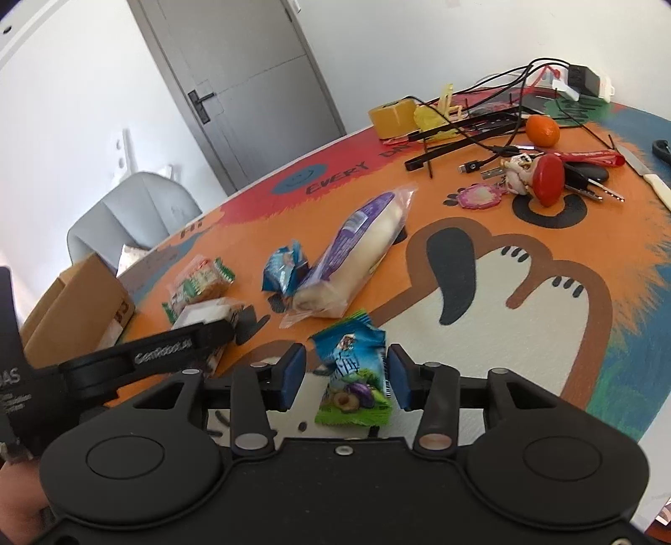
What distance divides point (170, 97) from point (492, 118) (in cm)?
181.2

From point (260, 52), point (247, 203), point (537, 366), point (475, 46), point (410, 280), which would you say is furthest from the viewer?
point (260, 52)

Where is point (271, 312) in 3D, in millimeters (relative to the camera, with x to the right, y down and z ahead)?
(-57, 28, 241)

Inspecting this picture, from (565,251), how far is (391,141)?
338 millimetres

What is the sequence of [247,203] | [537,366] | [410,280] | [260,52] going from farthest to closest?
[260,52], [247,203], [410,280], [537,366]

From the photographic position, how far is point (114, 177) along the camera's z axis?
1459 millimetres

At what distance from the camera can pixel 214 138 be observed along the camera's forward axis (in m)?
1.645

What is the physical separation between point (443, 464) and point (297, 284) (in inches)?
7.01

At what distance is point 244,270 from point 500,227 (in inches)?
9.46

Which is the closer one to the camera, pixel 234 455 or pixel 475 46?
pixel 234 455

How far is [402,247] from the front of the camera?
0.789 feet

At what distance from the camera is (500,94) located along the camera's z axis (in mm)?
481

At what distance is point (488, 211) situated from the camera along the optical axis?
0.233 m

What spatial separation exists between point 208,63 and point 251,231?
1710mm

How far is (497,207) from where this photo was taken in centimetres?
23.3

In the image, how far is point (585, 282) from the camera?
0.148 m

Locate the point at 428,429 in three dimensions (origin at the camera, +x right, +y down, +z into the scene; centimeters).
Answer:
(1.9, 3.4, 6.1)

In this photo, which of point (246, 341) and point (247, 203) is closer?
point (246, 341)

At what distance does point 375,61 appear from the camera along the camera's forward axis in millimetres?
1051

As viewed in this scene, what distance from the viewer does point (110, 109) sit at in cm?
127.7

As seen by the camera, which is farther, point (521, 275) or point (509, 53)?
point (509, 53)

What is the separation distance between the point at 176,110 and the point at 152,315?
5.615 ft

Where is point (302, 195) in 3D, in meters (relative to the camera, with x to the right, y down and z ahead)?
(-0.054, -0.107, 0.405)
